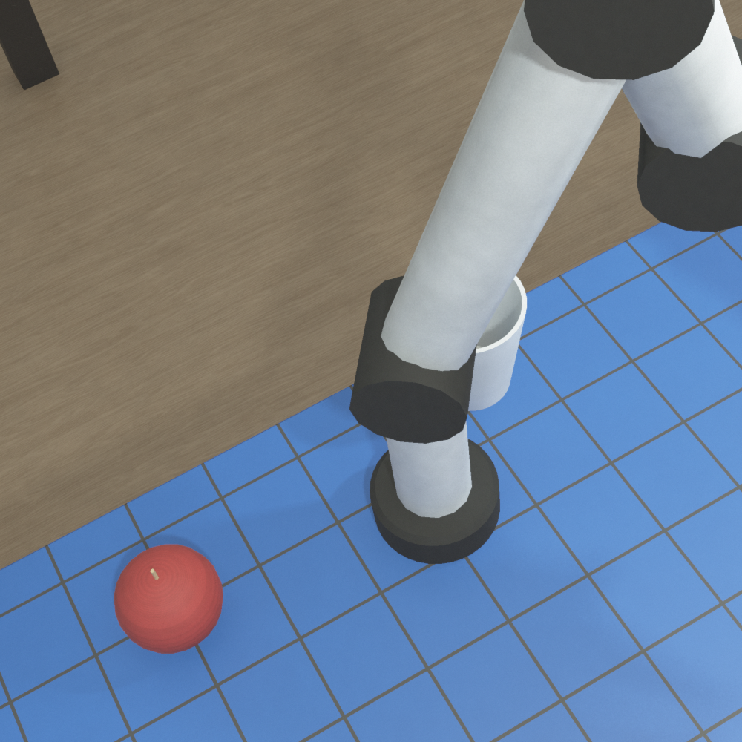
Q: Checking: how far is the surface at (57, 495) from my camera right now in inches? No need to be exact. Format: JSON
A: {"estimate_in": 70}
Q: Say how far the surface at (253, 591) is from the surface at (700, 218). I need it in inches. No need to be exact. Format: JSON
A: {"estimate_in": 15}
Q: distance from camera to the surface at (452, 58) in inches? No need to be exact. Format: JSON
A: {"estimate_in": 85}
